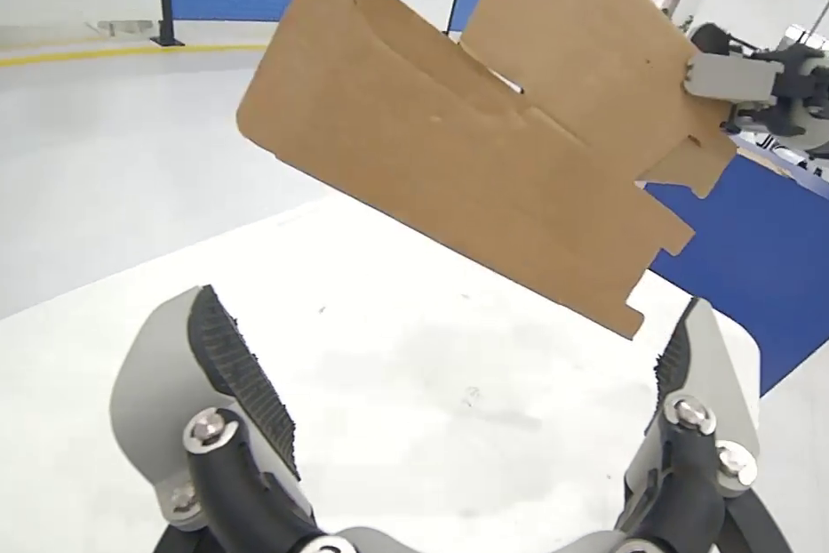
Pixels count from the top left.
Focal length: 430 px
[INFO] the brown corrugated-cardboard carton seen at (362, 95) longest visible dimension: 210 mm
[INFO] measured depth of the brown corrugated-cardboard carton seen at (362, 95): 172 mm
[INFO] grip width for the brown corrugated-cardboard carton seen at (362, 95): 76 mm
